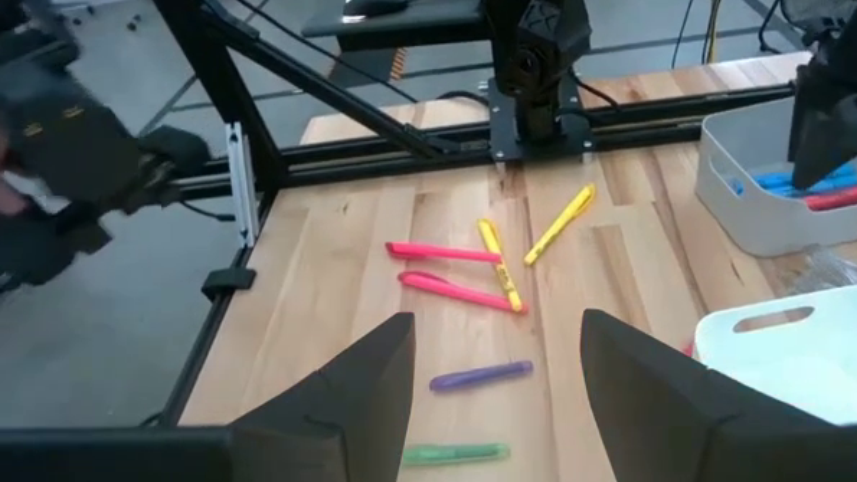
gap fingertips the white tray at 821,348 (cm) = 36.5
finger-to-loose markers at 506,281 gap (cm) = 34.9
